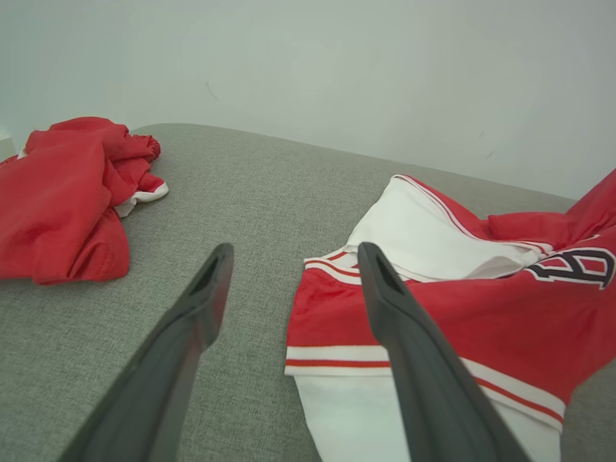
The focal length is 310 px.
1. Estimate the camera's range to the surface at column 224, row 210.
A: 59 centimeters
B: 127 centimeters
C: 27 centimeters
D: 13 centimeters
C
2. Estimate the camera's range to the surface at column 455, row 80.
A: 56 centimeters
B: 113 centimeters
A
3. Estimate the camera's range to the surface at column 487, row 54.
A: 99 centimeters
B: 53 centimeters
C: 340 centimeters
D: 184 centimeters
B
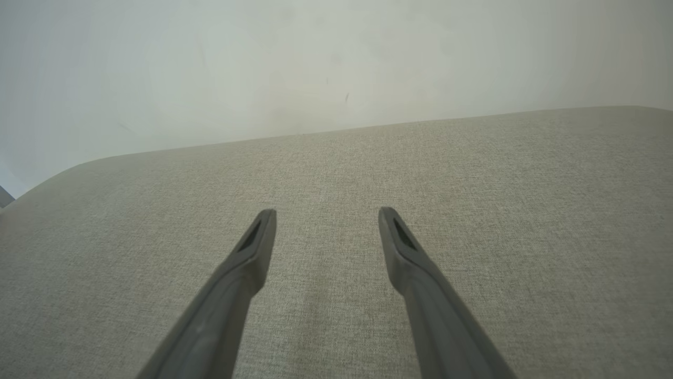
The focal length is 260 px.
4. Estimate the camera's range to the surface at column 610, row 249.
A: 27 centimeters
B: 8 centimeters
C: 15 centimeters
C
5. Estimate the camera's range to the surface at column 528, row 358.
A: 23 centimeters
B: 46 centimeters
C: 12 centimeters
C
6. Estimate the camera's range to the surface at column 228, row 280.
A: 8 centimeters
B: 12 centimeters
A
